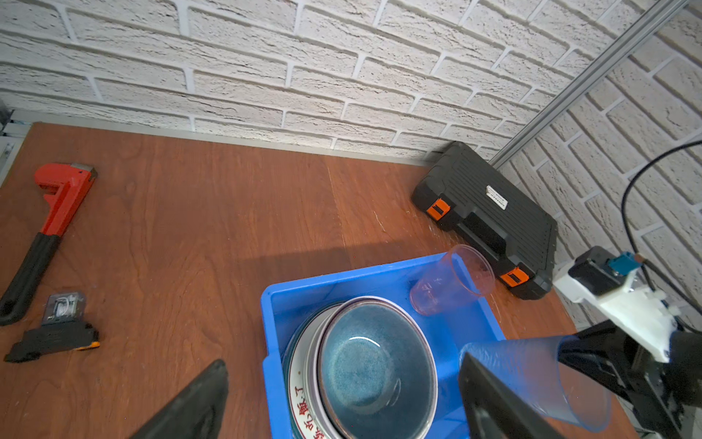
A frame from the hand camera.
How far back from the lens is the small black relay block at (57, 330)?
Approximately 288mm
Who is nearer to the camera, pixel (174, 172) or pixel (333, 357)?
Pixel (333, 357)
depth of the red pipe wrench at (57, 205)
Approximately 353mm
